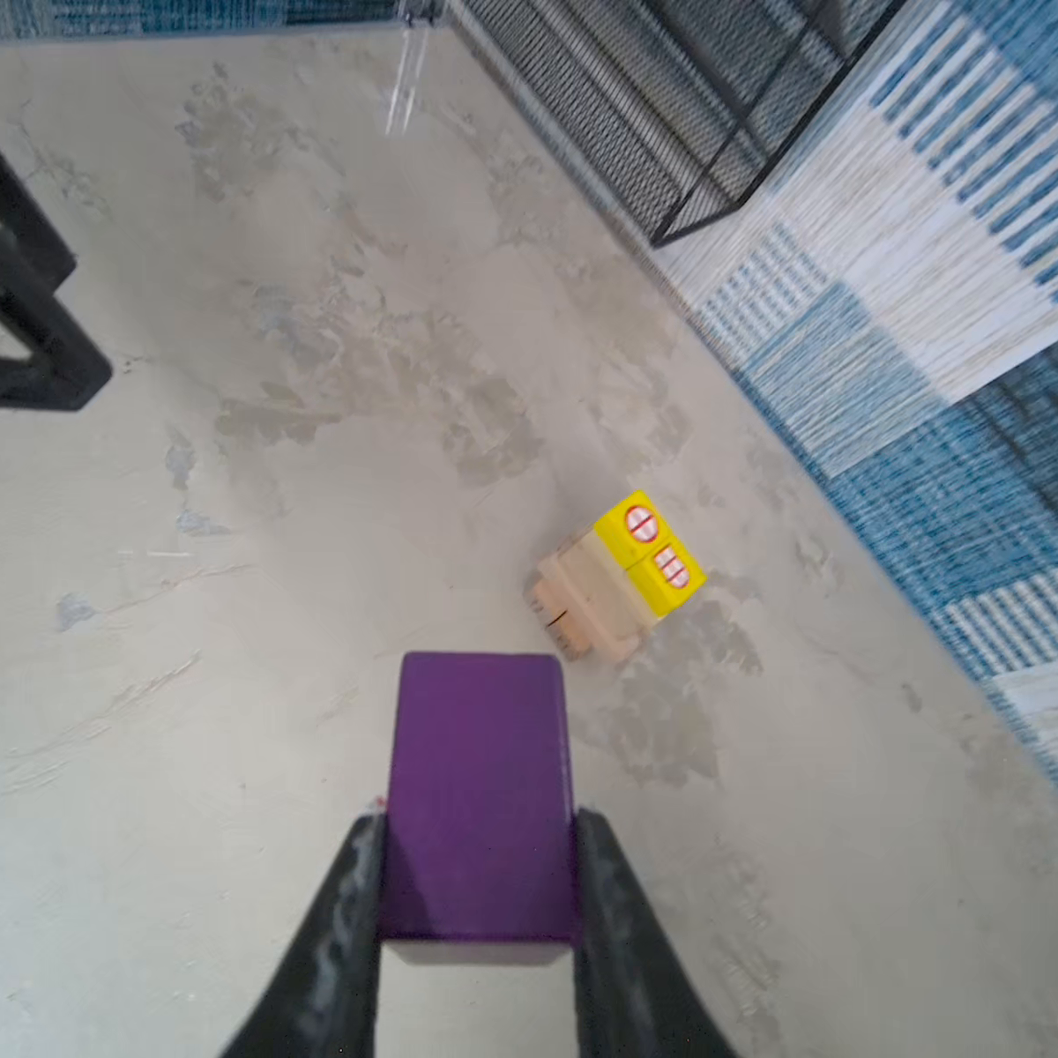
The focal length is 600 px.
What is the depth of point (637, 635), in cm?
35.7
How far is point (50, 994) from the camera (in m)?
0.237
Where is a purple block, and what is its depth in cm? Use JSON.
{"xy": [481, 875], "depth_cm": 8.7}
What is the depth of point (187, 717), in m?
0.293
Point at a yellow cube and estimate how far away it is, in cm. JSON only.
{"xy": [670, 575], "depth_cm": 31.3}
